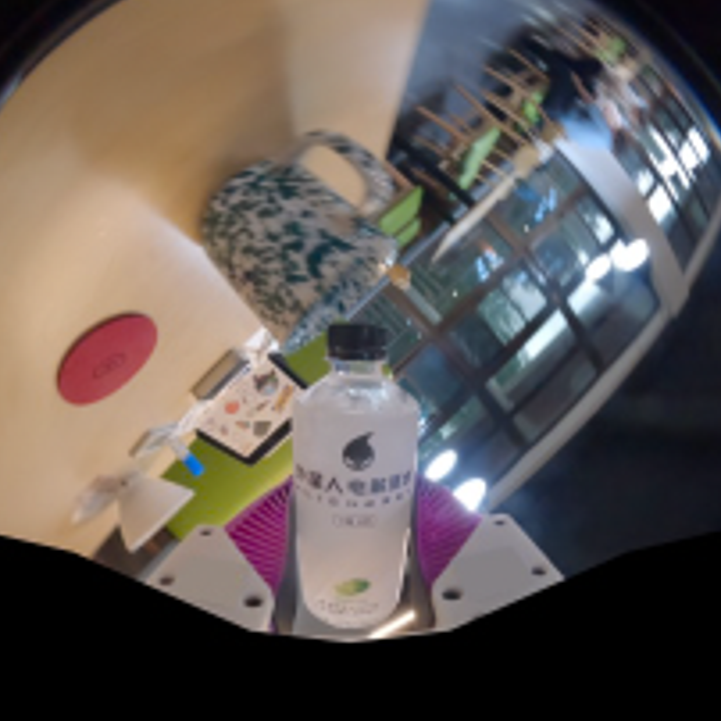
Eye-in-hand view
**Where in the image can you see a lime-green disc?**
This photo doesn't show any lime-green disc.

